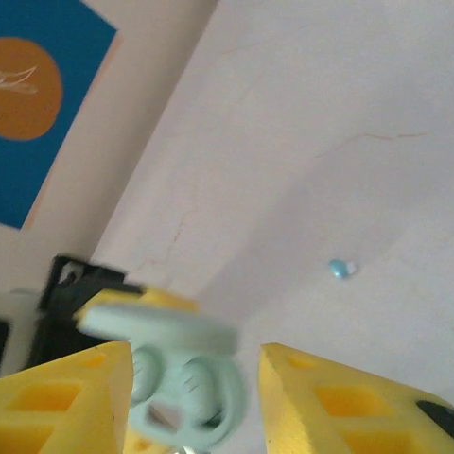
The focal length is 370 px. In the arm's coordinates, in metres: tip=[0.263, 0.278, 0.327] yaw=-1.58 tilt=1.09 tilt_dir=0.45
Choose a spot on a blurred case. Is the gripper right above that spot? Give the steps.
Blurred case: at (187, 397)
Where the gripper would land: (439, 392)
Offset right in the picture ≈ -0.034 m
Offset up in the picture ≈ -0.007 m
Picture right, in the arm's axes = (cos(yaw), sin(yaw)) = (cos(-1.58), sin(-1.58)) = (-0.009, -1.000)
Picture up, in the arm's axes = (-sin(yaw), cos(yaw)) = (1.000, -0.009)
Move = offset right * picture right + offset up * picture up = -0.034 * (-0.009, -1.000) + (-0.007) * (1.000, -0.009) = (-0.007, 0.034) m
New position = tip + move = (0.263, 0.278) + (-0.007, 0.034) = (0.256, 0.312) m
Distance to move = sqrt((-0.007)^2 + 0.034^2) = 0.035 m
Lined up (within 0.02 m)? 0.035 >= 0.02, so no
